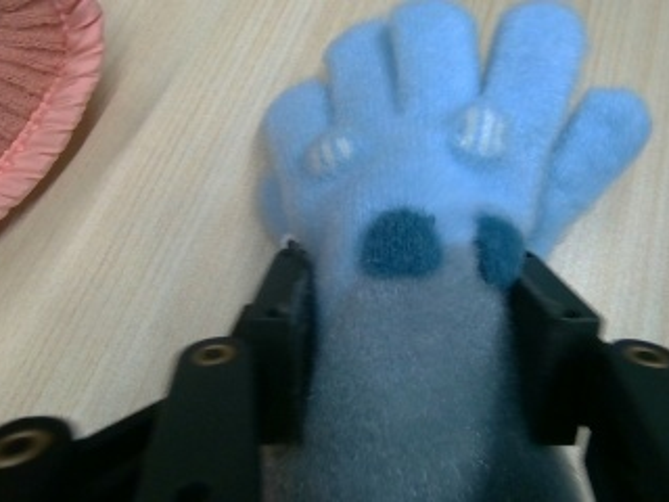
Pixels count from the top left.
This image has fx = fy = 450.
<question>What's the 3D distance the spot at pixel (x=277, y=321) to the spot at pixel (x=272, y=304)?</question>
<answer>0.2 inches</answer>
<question>Less than 4 inches from the camera: is that where the spot at pixel (x=469, y=425) is?</question>
<answer>yes</answer>
<question>distance from camera to the spot at pixel (x=594, y=392)?</question>
<answer>2.6 inches</answer>
<question>What is the distance between the spot at pixel (x=496, y=448) and the spot at pixel (x=469, y=425), measured point to point?</question>
<answer>0.2 inches</answer>
<question>From the camera's point of view, is the spot at pixel (x=277, y=321) more than 1 inch away?</question>
<answer>yes</answer>
<question>When you look at this photo, can you tell me which of the two, the spot at pixel (x=272, y=304) or the spot at pixel (x=655, y=245), is positioned farther away from the camera that took it?</question>
<answer>the spot at pixel (x=655, y=245)</answer>
